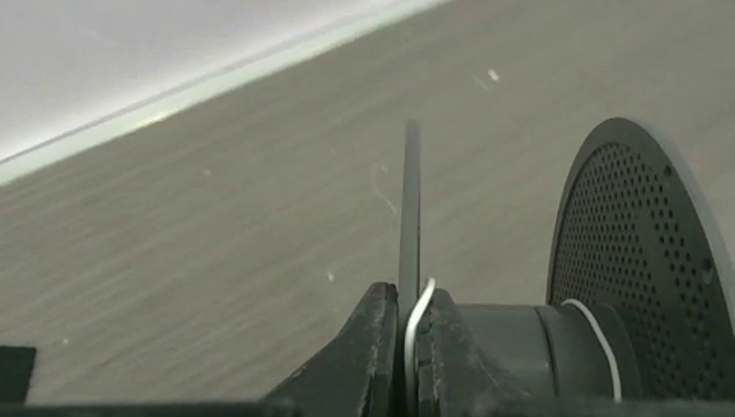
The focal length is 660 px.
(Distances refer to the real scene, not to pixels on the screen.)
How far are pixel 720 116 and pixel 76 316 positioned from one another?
1.985 feet

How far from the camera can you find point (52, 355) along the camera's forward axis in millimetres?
499

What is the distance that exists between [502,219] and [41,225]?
0.382 meters

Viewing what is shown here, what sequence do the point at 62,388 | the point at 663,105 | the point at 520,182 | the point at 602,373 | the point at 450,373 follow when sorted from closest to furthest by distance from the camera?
the point at 450,373, the point at 602,373, the point at 62,388, the point at 520,182, the point at 663,105

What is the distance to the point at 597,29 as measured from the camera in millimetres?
673

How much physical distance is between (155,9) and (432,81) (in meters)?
0.254

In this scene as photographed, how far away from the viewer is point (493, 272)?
21.14 inches

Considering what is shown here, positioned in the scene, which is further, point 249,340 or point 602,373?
point 249,340

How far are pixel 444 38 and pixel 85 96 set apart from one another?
339 mm

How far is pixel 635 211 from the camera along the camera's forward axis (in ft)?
0.558

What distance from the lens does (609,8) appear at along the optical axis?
688mm

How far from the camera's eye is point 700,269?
136 millimetres

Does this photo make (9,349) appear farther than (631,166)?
Yes

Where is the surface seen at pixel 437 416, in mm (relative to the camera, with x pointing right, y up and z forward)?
(8, -23, 72)

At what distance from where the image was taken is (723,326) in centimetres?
12.6

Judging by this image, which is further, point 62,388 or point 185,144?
point 185,144

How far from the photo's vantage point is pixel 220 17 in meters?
0.598

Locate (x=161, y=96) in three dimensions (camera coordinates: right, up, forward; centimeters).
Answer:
(-18.8, 10.3, 62.0)

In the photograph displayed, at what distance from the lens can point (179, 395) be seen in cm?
48.6

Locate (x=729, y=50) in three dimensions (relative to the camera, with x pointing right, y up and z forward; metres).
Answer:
(0.383, 0.167, 0.664)

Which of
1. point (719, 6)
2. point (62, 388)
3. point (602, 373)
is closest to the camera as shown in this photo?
point (602, 373)

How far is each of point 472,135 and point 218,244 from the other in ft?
0.806

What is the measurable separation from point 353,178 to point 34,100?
0.898 ft
